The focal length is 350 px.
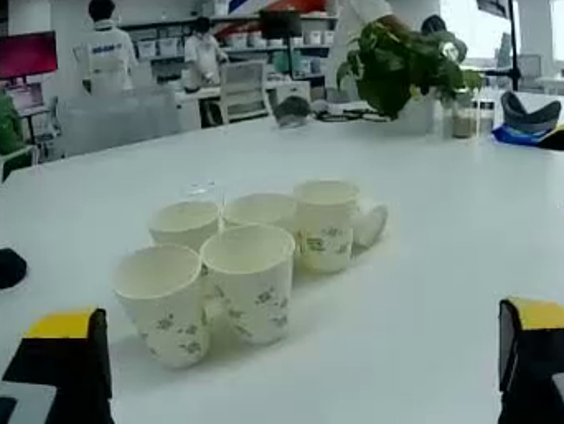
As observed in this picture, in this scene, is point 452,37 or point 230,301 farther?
point 452,37

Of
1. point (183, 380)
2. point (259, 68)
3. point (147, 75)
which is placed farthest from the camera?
point (259, 68)

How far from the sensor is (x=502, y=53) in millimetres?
1749

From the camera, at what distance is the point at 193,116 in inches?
112.30

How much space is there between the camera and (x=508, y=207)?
43.9 centimetres

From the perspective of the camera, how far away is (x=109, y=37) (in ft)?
6.420

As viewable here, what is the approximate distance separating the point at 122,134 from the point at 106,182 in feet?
1.431

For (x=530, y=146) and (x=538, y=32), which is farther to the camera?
(x=538, y=32)

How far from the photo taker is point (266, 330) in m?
0.274

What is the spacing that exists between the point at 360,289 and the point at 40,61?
305.7 cm

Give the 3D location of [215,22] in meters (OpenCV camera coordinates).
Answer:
(-1.083, -2.885, 4.766)

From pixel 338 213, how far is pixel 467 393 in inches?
7.96

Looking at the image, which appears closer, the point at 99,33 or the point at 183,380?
the point at 183,380

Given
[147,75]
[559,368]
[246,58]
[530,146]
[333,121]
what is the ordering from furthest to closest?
[246,58]
[147,75]
[333,121]
[530,146]
[559,368]

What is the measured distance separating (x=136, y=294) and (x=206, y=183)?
0.445 meters

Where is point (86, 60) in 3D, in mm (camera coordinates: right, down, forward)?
(-1375, -970, 1969)

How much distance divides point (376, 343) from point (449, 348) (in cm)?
6.1

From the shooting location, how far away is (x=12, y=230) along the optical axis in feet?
1.677

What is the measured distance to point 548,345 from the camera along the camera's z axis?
69mm

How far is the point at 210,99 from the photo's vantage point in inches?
119.76

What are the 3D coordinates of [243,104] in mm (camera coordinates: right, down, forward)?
(-360, -966, 3061)

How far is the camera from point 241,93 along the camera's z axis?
3022 millimetres

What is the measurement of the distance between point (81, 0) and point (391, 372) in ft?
17.660
